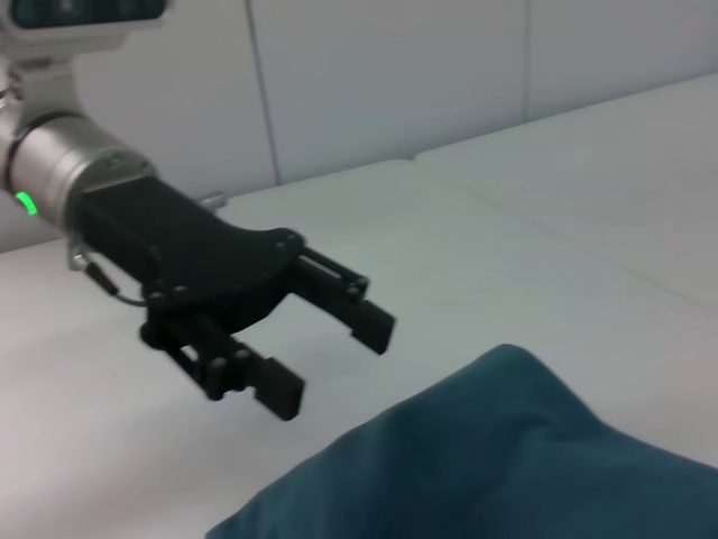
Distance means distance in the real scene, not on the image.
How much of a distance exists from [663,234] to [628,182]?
5.49 inches

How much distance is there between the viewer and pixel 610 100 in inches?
41.71

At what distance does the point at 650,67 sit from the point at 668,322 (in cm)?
70.0

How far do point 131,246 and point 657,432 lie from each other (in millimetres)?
325

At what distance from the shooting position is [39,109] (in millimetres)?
382

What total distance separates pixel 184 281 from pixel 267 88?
1.847 ft

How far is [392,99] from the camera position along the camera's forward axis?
915 mm

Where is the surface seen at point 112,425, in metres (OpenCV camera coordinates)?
(-0.176, 0.106, 0.475)

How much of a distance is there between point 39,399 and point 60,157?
222 millimetres

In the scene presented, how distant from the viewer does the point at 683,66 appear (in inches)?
43.60

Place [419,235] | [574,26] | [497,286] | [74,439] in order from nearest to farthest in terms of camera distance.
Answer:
[74,439] → [497,286] → [419,235] → [574,26]

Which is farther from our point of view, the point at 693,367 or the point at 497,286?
the point at 497,286

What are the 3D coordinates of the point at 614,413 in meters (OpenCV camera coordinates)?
(0.158, 0.091, 0.436)

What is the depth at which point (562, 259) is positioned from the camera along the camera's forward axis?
24.59 inches

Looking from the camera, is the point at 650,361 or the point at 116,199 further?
the point at 650,361

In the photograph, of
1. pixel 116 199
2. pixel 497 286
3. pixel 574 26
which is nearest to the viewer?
pixel 116 199

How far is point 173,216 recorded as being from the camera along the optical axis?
1.182ft

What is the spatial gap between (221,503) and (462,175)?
0.548 metres

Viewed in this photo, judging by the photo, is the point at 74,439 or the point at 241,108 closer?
the point at 74,439

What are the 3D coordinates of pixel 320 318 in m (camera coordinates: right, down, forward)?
(-0.039, 0.040, 0.574)

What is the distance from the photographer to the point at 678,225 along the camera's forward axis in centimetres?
66.2

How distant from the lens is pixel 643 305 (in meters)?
0.543

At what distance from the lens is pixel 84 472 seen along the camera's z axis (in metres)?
0.435
